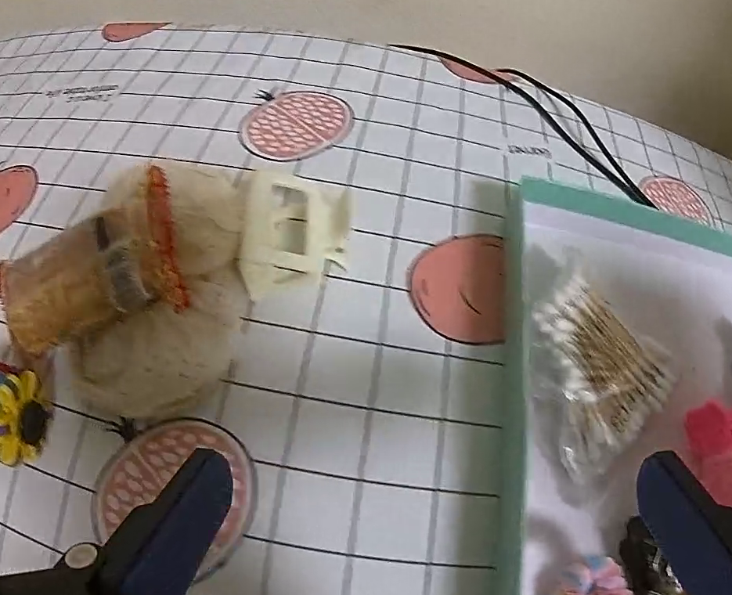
Find a teal-rimmed tray and give the pixel. Answer: [517, 405]
What distance separates the gridded tablecloth at [356, 445] from the camera? No need to be exact. Tell me briefly. Answer: 175 millimetres from the camera.
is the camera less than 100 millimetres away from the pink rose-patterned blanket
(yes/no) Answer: I can't find the pink rose-patterned blanket in this picture.
